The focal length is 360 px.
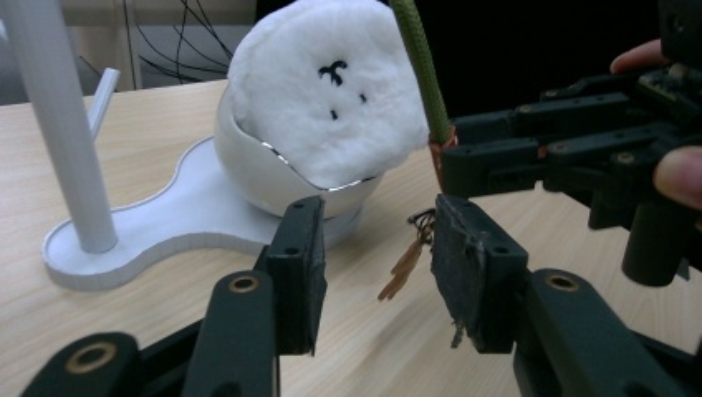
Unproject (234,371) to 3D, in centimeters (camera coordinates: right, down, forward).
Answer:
(-1.7, 2.5, 5.1)

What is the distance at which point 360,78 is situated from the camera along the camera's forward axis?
0.258 metres

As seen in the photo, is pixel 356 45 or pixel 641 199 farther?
pixel 356 45

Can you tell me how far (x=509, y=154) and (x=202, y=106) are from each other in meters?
0.374

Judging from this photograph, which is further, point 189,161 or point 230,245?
point 189,161

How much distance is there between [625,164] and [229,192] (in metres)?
0.260

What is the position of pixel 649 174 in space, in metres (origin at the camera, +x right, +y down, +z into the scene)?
(0.109, -0.009, 0.130)

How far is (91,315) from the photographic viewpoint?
0.207 meters

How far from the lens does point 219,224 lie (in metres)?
0.266

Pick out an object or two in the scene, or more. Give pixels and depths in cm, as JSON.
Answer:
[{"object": "white fluffy plush", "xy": [323, 91], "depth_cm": 24.7}]

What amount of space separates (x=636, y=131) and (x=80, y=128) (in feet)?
0.825

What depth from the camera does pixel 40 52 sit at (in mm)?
148

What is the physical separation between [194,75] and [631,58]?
207.0cm

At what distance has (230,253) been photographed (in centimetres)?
26.7

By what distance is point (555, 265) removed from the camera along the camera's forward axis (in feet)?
1.152

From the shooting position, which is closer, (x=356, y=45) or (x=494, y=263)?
(x=494, y=263)

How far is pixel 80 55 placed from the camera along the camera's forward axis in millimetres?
1764

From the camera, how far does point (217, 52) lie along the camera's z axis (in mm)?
2076
